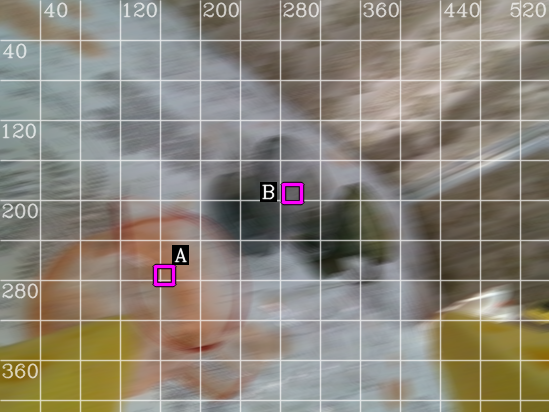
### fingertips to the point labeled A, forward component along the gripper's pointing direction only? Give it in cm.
14.2 centimetres

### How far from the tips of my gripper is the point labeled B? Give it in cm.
27.2 centimetres

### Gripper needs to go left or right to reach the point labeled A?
Left

